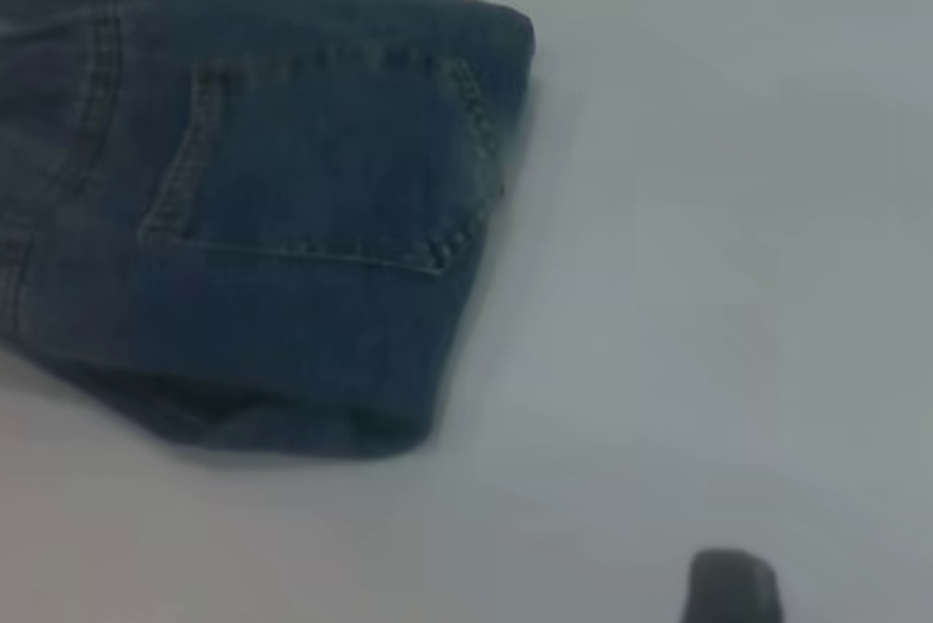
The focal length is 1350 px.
the back pocket located at <356, 150> width	123 mm.
depth to the back pocket located at <356, 150>	531 mm.
the back pocket located at <356, 150> ↔ the faded denim located at <213, 179> distance	55 mm.
lens-to-faded denim located at <213, 179> distance	511 mm.
